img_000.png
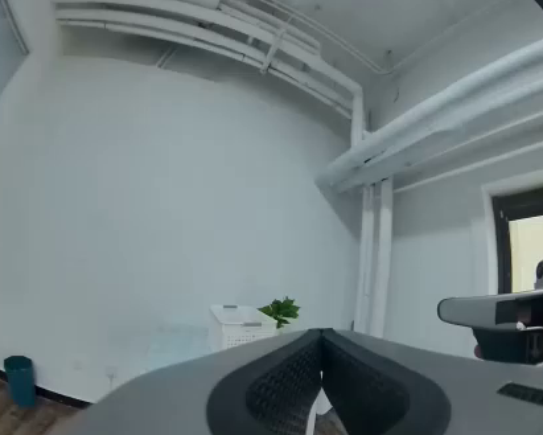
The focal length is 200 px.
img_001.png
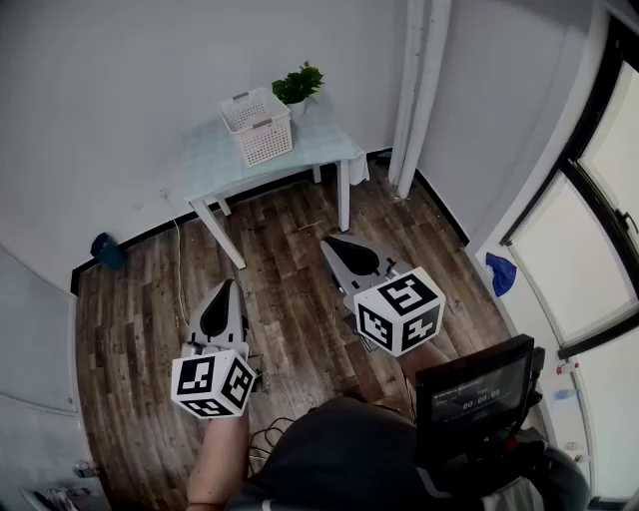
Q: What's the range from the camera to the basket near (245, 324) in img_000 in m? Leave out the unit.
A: 0.76
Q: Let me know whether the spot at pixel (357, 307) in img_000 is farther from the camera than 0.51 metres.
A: Yep
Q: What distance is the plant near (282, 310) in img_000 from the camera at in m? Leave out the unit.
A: 1.11
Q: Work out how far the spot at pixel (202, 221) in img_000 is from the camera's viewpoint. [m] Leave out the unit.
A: 1.35
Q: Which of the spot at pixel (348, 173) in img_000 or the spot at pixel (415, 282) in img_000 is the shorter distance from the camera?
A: spot at pixel (415, 282) in img_000
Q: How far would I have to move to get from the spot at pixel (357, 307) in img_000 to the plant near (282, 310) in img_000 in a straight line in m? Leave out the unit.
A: 0.58
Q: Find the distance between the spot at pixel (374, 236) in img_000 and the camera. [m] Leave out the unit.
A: 1.34
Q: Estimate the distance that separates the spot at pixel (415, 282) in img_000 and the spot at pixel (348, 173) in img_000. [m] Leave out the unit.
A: 0.96
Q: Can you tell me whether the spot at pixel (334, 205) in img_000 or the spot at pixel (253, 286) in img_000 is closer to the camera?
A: spot at pixel (253, 286) in img_000
